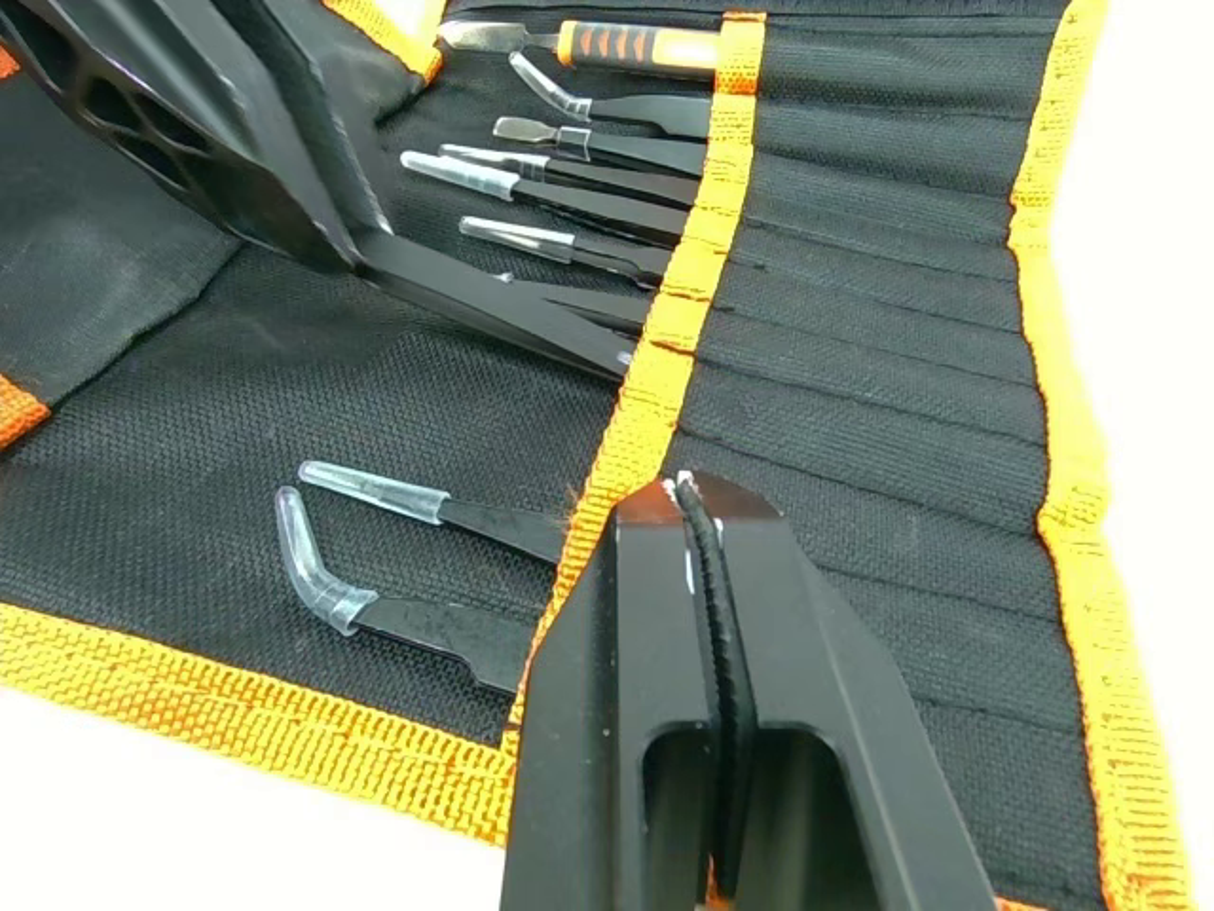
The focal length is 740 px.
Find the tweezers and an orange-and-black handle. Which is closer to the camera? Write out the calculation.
Tweezers: pixel (651, 223), depth ≈ 14.6 cm
Orange-and-black handle: pixel (642, 48), depth ≈ 17.0 cm
Comparison: 14.6 < 17.0
Answer: tweezers
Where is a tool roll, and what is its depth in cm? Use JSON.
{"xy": [831, 359], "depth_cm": 12.6}
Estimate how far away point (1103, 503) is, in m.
0.109
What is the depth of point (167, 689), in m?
0.090
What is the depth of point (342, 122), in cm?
11.6
